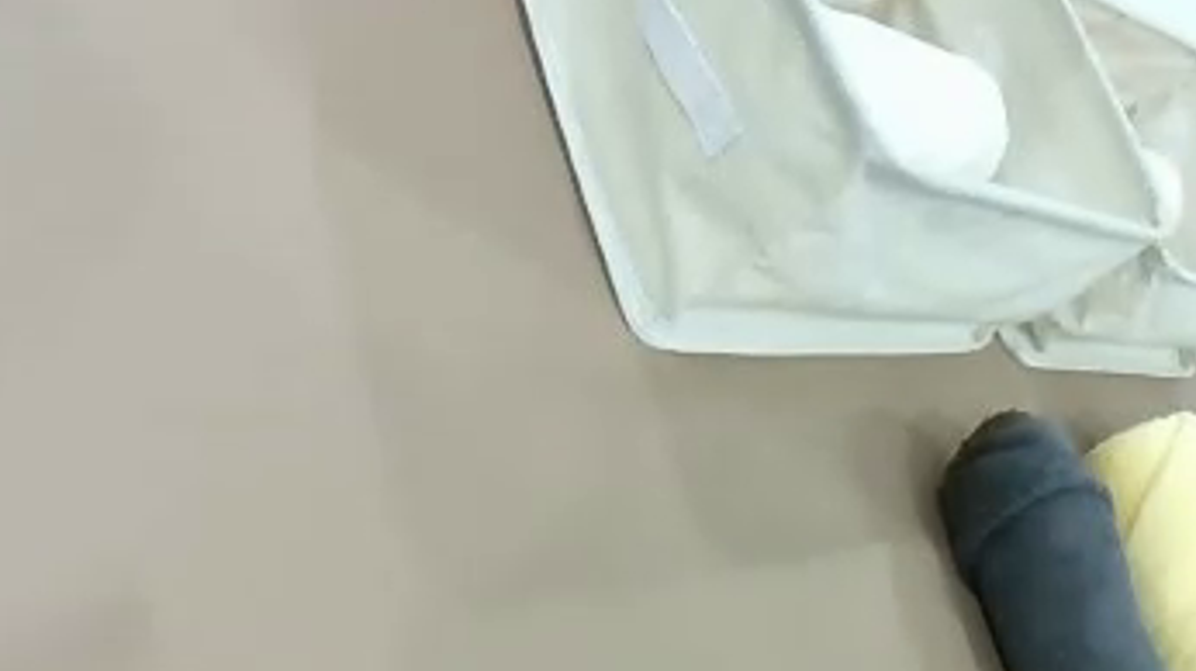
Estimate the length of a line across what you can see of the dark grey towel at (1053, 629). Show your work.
Actual span ≈ 7.1 cm
Edge pixels: (996, 649), (1136, 601)
Apparent span = √((1136 - 996)² + (649 - 601)²) = 148 px
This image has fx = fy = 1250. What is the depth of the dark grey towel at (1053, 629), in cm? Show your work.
Depth = focal length · actual span / apparent span = 1250 · 7.1 / 148 = 60.0 cm
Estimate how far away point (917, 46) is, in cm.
61.4
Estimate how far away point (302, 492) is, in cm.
37.5
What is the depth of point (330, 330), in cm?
40.5
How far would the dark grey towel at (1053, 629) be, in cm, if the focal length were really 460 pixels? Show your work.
Depth = focal length · actual span / apparent span = 460 · 7.1 / 148 = 22.1 cm
